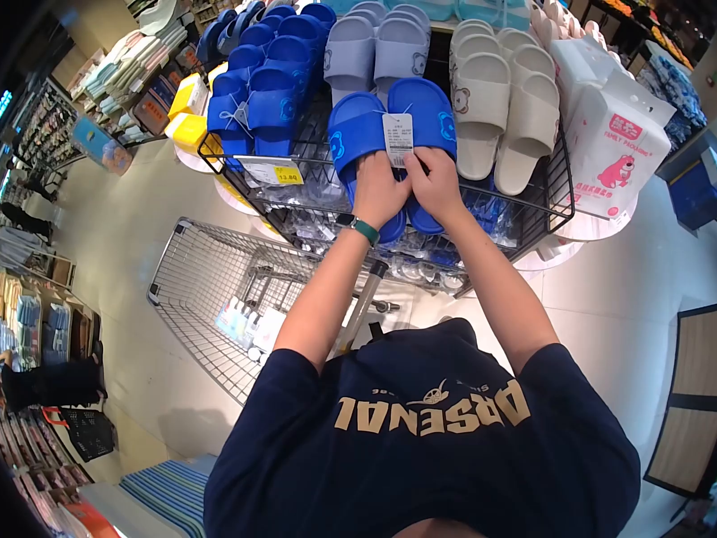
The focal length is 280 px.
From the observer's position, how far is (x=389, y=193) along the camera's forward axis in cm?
38.8

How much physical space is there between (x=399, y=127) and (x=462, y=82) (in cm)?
19.3

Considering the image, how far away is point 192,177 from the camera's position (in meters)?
1.597

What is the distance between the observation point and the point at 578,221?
0.476 m

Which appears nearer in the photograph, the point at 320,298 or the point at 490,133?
the point at 320,298

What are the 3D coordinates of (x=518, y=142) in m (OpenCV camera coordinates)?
(0.287, -0.235, 0.404)

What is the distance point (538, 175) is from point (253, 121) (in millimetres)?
639

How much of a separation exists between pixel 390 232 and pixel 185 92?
828 millimetres

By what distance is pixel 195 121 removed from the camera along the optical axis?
0.573 meters

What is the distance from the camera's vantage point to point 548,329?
309 millimetres

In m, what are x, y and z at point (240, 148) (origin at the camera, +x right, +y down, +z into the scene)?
(-0.276, -0.275, 0.548)

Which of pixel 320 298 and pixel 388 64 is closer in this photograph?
pixel 320 298

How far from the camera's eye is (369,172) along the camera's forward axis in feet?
1.298

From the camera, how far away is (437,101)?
375 millimetres

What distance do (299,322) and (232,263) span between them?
35.11 inches

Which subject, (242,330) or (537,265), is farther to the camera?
(242,330)

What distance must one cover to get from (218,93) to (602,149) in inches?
31.09

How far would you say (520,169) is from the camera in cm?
46.3

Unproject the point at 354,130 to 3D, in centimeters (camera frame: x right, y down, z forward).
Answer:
(-0.9, -21.8, 39.6)

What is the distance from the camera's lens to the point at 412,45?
400mm

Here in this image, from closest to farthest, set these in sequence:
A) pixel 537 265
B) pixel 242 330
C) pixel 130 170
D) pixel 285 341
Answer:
pixel 285 341
pixel 537 265
pixel 242 330
pixel 130 170

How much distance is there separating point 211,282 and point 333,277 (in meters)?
0.947

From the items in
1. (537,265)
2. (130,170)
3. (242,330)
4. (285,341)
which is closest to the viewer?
(285,341)
